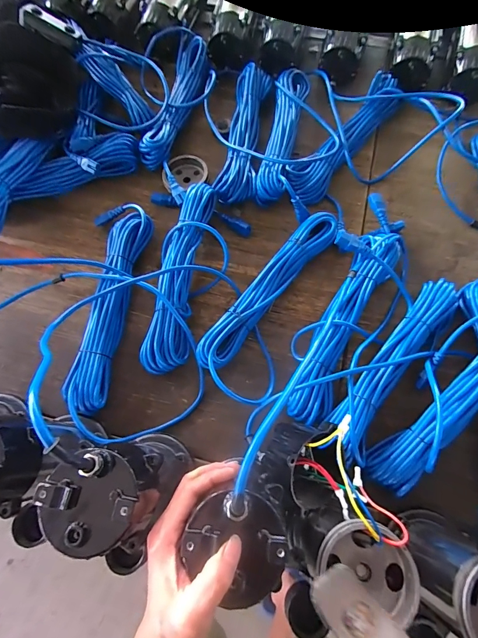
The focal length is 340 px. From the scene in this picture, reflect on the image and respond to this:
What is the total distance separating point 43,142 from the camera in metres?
0.672

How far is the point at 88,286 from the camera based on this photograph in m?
0.640

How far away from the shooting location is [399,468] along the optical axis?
0.476 m

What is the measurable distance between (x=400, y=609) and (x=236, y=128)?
0.785m

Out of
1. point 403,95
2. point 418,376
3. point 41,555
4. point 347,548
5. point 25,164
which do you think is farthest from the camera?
point 41,555

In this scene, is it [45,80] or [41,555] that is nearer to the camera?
[45,80]

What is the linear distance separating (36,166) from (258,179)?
0.435m

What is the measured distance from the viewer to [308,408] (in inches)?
19.88

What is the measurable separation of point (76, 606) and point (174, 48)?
1.674 m

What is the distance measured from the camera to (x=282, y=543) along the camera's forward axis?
0.272 metres

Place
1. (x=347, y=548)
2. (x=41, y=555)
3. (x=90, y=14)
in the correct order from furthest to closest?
1. (x=41, y=555)
2. (x=90, y=14)
3. (x=347, y=548)

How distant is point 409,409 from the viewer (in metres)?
0.538

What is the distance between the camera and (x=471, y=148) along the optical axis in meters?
0.690

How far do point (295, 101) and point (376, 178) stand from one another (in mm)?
238

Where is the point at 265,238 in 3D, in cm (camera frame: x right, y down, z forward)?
(5.1, -15.7, 65.8)

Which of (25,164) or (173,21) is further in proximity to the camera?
(173,21)

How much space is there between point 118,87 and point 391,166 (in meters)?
0.597

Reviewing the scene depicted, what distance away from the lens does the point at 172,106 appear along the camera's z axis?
28.00 inches

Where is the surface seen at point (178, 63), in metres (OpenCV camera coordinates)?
(-0.139, -0.583, 0.775)

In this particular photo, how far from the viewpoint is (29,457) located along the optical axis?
34.8 cm

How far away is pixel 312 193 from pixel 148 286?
1.200 ft

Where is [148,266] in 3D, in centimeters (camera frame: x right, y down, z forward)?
(-17.3, -10.0, 64.9)

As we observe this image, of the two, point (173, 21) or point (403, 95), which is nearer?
point (403, 95)
